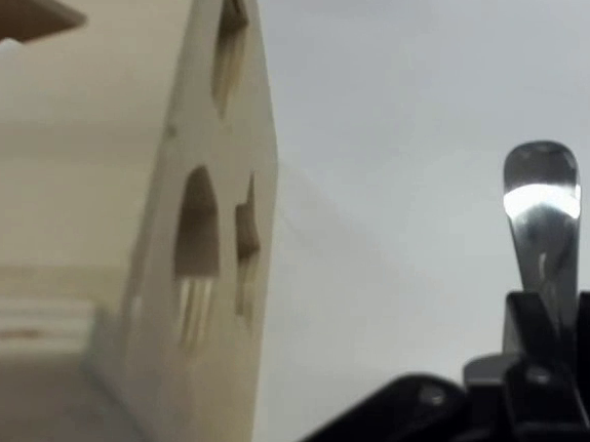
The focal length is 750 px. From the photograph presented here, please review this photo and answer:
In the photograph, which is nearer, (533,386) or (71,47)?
(533,386)

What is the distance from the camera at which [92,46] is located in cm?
14.0

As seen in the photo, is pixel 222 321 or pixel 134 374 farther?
pixel 222 321

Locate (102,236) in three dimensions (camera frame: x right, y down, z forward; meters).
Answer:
(-0.028, 0.002, 0.118)

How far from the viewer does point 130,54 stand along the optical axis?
13.9 cm

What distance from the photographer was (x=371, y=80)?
309mm

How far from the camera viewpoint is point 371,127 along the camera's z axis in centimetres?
29.6

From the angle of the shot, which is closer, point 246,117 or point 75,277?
point 75,277

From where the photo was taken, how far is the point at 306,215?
27.5 centimetres

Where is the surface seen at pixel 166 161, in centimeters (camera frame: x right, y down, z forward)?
(-2.1, -1.0, 13.1)

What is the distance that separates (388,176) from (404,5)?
0.305 feet

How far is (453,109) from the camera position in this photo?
299mm

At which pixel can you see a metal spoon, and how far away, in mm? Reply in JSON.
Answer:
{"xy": [544, 206], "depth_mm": 180}

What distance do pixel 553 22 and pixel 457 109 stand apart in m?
0.07

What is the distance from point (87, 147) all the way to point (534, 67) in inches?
9.11

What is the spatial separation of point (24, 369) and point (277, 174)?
0.630 feet

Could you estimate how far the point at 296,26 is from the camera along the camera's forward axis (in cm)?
32.7

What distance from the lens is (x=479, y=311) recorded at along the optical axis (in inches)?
9.82
